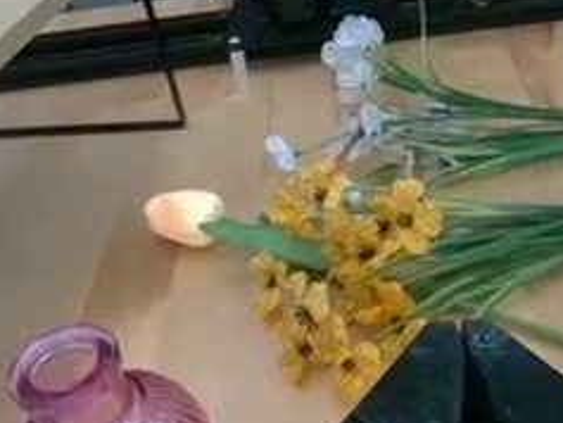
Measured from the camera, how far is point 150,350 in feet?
1.299

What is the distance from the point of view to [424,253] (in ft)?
1.186

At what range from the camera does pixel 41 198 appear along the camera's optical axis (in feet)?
1.758

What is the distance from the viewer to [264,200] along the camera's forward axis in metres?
0.491

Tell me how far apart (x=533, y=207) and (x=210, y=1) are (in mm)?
484

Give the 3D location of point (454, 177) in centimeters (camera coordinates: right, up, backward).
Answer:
(10.6, 2.1, -46.1)

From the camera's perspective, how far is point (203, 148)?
1.834ft

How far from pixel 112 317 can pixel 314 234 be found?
13.2cm

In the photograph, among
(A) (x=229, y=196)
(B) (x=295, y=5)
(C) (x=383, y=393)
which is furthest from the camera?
(B) (x=295, y=5)

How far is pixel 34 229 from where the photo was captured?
507 millimetres

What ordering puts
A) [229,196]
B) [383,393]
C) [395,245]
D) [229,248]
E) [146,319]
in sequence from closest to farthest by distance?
[383,393] < [395,245] < [146,319] < [229,248] < [229,196]

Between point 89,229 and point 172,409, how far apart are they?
0.925ft

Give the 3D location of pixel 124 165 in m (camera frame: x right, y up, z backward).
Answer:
(-0.109, 0.032, -0.558)

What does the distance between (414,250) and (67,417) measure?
19.5 centimetres

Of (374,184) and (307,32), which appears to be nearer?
(374,184)

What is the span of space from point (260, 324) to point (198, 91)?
0.288 meters

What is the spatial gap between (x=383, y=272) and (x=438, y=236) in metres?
0.035

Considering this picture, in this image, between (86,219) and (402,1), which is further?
(402,1)

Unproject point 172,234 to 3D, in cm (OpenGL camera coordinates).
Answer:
(-6.1, -1.3, -45.2)

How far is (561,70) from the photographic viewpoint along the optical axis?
22.27 inches

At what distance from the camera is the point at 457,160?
466mm

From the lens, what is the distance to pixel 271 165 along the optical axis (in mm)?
522
